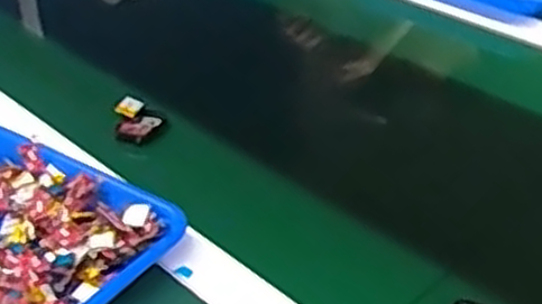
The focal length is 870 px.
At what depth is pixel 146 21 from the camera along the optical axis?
177.9 cm

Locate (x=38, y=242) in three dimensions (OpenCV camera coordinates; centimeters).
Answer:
(-16.9, 6.6, 63.0)

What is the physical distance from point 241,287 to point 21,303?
0.15 meters

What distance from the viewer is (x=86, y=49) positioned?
1.79m

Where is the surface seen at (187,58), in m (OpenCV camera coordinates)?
(-0.178, -0.199, 1.866)

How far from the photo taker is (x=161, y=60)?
1.86m

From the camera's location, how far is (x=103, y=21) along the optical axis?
175.5 centimetres

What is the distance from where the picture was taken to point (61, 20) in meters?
1.72

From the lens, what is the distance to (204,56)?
1.86m

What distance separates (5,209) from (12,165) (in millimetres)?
39

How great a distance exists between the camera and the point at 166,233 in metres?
0.61

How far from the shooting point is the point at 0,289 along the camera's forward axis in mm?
595

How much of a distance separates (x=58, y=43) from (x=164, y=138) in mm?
1055

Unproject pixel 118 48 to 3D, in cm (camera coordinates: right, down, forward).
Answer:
(-31.8, -21.4, 181.3)

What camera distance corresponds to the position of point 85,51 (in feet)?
5.86
